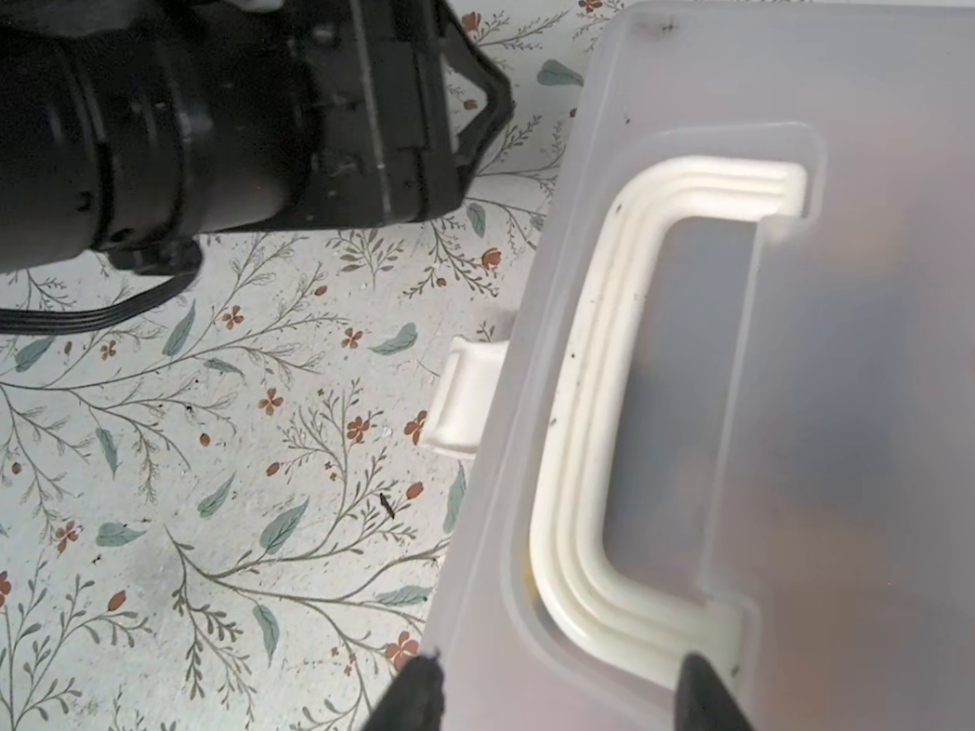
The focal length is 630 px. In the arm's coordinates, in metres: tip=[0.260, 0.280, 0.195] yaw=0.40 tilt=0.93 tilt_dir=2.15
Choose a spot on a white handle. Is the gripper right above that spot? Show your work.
White handle: at (640, 629)
Going straight down, the gripper lands at: (611, 676)
Error right in the image ≈ 0.007 m
Error up in the image ≈ 0.010 m
Image right, in the arm's axes = (cos(yaw), sin(yaw)) = (cos(0.40), sin(0.40)) = (0.921, 0.389)
Image up, in the arm's axes = (-sin(yaw), cos(yaw)) = (-0.389, 0.921)
Move = error right × image right + error up × image up = 0.007 × (0.921, 0.389) + 0.010 × (-0.389, 0.921) = (0.003, 0.012) m
Target = tip + move = (0.260, 0.280) + (0.003, 0.012) = (0.263, 0.292) m
Distance to move = √(0.003² + 0.012²) = 0.012 m
Lined up (within 0.02 m)? 0.012 < 0.02, so yes
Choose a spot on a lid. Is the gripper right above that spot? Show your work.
Lid: at (802, 136)
Going straight down, the gripper lands at: (611, 676)
Error right in the image ≈ 0.063 m
Error up in the image ≈ 0.132 m
Image right, in the arm's axes = (cos(yaw), sin(yaw)) = (cos(0.40), sin(0.40)) = (0.921, 0.389)
Image up, in the arm's axes = (-sin(yaw), cos(yaw)) = (-0.389, 0.921)
Move = error right × image right + error up × image up = 0.063 × (0.921, 0.389) + 0.132 × (-0.389, 0.921) = (0.007, 0.146) m
Target = tip + move = (0.260, 0.280) + (0.007, 0.146) = (0.267, 0.426) m
Distance to move = √(0.007² + 0.146²) = 0.146 m
Lined up (within 0.02 m)? 0.146 ≥ 0.02, so no
